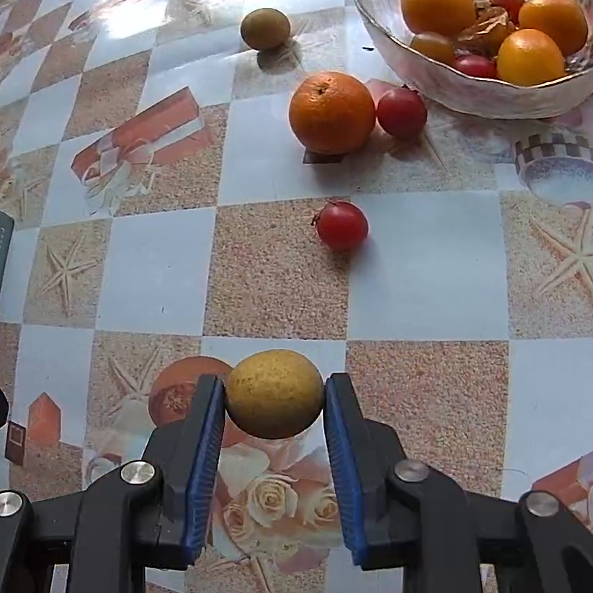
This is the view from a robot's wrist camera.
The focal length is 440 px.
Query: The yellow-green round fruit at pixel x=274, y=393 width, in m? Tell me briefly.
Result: The yellow-green round fruit at pixel x=274, y=393 measures 0.025 metres across.
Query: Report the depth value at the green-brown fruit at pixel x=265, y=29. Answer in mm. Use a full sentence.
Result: The green-brown fruit at pixel x=265, y=29 lies at roughly 214 millimetres from the camera.
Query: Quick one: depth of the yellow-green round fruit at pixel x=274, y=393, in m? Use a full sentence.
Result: The distance between the lens and the yellow-green round fruit at pixel x=274, y=393 is 0.110 metres.
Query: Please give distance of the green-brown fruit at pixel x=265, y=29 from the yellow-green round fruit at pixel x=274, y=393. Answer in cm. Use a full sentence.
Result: The actual distance between the green-brown fruit at pixel x=265, y=29 and the yellow-green round fruit at pixel x=274, y=393 is close to 19.5 centimetres.
